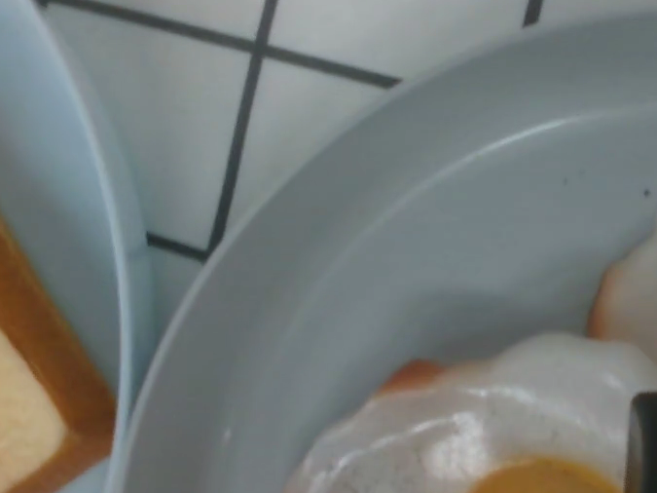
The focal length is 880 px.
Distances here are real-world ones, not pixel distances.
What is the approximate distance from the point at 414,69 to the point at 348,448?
6.6 cm

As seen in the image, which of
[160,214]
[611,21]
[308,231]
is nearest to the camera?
[611,21]

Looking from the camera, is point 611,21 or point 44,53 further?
point 44,53

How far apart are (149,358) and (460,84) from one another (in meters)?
0.07

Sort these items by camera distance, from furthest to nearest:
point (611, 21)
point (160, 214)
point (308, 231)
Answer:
1. point (160, 214)
2. point (308, 231)
3. point (611, 21)

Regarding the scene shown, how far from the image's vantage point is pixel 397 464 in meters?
0.14

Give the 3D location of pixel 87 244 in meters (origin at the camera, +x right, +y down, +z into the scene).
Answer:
(-0.045, 0.000, 0.176)

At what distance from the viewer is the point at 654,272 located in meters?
0.13

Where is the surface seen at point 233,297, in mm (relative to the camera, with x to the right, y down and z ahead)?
(-16, 9, 153)

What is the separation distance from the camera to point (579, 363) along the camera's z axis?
0.13 meters

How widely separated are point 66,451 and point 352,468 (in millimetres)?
49

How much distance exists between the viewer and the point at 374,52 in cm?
15.7

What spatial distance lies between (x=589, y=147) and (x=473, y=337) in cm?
3.7

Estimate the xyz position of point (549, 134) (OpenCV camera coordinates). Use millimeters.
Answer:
(36, -18, 141)

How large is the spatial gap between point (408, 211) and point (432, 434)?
0.123ft

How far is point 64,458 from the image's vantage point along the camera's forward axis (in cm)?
16.1

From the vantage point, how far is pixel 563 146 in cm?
14.0

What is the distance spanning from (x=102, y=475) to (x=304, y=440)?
0.136ft

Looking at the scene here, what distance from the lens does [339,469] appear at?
148mm

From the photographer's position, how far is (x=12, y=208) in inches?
7.27

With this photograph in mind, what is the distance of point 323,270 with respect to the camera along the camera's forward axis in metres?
0.15

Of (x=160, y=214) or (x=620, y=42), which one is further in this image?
(x=160, y=214)
